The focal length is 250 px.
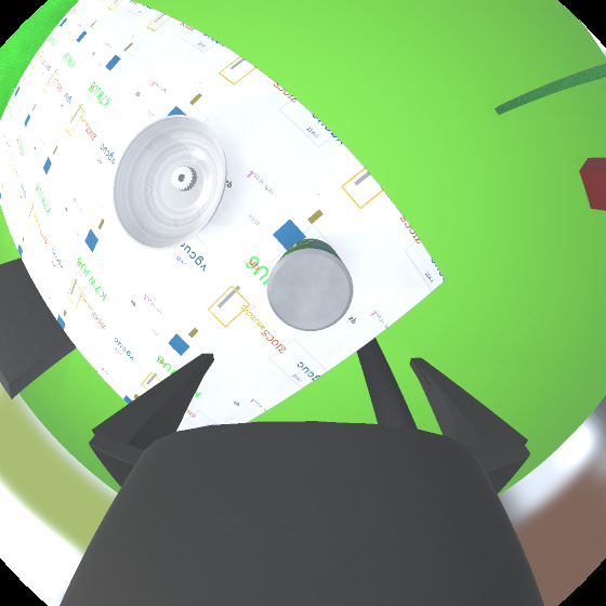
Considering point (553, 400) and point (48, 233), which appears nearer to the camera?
point (48, 233)

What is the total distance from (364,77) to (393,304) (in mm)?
1076

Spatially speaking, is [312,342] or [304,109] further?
[312,342]

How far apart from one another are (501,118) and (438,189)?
651 mm

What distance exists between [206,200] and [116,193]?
0.126 metres

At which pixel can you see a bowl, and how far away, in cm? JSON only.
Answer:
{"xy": [153, 189], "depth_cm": 27.0}

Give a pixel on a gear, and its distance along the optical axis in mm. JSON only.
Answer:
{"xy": [181, 175], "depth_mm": 260}

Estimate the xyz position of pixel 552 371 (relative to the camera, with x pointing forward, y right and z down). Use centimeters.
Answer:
(120.9, 203.3, 56.0)

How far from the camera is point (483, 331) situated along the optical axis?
1106 millimetres

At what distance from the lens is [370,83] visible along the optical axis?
2.429ft

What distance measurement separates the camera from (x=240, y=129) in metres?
0.250

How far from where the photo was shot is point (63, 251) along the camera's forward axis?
307mm

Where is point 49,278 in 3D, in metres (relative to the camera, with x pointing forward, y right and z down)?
(0.326, -0.546, -0.052)

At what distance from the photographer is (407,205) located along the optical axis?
3.030ft

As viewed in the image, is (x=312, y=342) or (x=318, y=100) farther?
(x=318, y=100)

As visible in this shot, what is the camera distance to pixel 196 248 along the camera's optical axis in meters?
0.304

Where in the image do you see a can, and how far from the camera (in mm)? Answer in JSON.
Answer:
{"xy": [310, 286], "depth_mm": 203}

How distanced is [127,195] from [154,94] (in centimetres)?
16.9

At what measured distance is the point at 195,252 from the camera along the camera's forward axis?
306 mm

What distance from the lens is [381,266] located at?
30.4 centimetres
